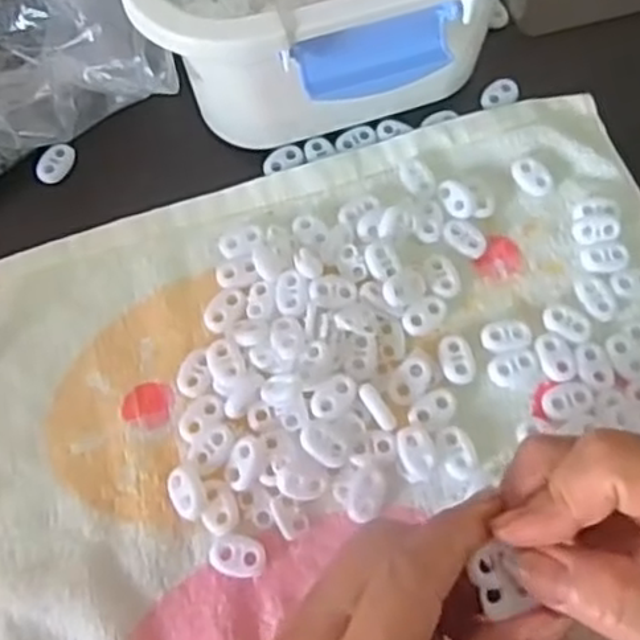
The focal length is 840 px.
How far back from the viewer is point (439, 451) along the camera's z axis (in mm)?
368

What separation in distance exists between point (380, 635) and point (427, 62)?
22.9 cm

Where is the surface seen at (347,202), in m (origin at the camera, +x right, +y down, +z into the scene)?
(0.013, -0.059, 0.413)

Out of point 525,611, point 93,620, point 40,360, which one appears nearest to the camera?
point 525,611

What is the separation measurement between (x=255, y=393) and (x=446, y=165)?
0.15m

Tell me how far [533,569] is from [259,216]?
0.697 feet

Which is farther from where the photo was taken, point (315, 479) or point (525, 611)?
point (315, 479)

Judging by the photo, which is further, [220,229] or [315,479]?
[220,229]

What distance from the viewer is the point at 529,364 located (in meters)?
0.38

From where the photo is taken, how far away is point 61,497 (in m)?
0.37

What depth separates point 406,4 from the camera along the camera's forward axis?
1.066 ft

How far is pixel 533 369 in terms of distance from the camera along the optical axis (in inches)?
15.08

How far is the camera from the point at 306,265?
0.39 meters

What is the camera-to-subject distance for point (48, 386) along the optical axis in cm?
38.7

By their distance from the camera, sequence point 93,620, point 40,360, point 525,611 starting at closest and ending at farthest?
point 525,611 → point 93,620 → point 40,360

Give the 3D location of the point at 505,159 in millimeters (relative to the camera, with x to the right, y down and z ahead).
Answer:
(94, -82, 417)

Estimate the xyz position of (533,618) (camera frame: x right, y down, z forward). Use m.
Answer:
(0.065, 0.088, 0.273)

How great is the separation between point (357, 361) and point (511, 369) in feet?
0.22

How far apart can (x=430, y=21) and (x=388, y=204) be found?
0.09m

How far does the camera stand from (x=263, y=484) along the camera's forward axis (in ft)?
1.21

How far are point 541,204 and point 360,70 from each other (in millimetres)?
121

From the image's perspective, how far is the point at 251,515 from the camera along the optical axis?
36.6 cm
